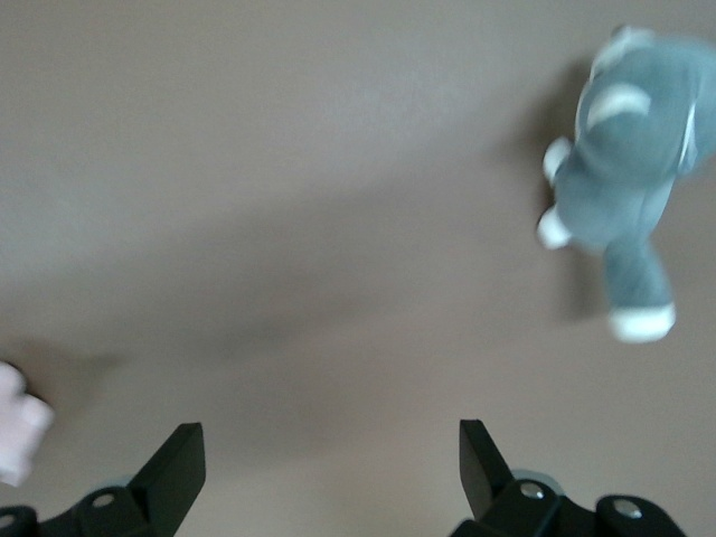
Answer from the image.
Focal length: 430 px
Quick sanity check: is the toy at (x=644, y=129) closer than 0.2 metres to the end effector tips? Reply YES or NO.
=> NO.
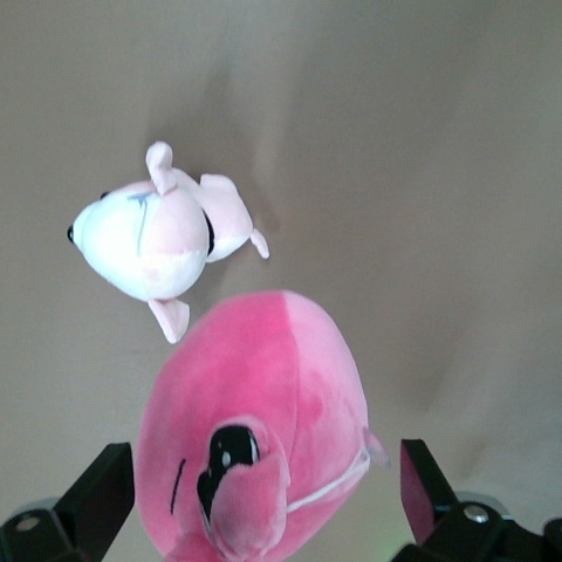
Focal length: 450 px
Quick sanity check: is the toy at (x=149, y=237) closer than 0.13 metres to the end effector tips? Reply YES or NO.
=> NO.
